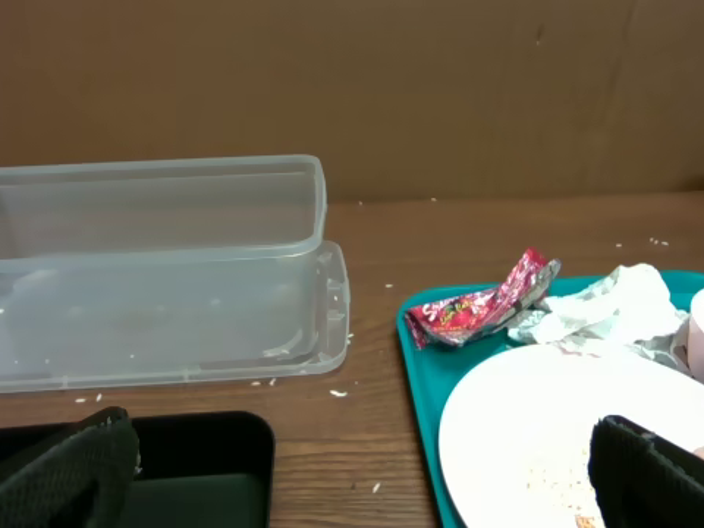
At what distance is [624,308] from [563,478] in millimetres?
151

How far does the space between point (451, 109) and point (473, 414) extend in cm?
39.1

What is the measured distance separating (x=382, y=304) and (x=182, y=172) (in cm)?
21.4

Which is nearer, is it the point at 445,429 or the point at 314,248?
the point at 445,429

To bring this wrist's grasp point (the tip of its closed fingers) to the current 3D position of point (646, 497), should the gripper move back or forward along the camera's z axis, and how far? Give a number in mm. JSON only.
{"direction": "back", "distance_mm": 19}

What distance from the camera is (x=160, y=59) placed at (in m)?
0.528

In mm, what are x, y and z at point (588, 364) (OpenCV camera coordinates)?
(162, 69, 320)

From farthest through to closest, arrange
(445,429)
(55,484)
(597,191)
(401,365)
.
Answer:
(597,191)
(401,365)
(445,429)
(55,484)

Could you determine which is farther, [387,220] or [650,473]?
[387,220]

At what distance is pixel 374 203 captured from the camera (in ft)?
1.996

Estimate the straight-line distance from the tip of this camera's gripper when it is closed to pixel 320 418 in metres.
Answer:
0.228

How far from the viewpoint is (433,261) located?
48.1 centimetres

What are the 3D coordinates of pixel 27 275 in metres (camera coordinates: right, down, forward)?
(-0.193, 0.007, 0.287)

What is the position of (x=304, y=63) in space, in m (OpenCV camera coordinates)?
(-0.053, -0.223, 0.533)

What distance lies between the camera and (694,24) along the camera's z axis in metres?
0.522

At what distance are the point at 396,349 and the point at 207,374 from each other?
0.461ft

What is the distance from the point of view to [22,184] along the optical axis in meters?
0.435

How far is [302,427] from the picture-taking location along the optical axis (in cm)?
30.5

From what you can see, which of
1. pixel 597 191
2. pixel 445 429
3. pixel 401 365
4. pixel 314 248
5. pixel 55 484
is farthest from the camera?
pixel 597 191

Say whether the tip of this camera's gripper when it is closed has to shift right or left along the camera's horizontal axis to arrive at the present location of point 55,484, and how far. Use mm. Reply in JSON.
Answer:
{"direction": "left", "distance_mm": 46}

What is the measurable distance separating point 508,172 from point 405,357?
1.175 ft

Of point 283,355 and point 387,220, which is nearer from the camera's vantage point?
point 283,355

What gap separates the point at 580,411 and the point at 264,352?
22.2cm

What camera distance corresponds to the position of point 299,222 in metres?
0.454

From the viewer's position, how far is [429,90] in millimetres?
551

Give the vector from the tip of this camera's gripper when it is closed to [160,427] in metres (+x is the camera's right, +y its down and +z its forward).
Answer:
(-0.105, 0.054, 0.163)

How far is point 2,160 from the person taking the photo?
0.585 meters
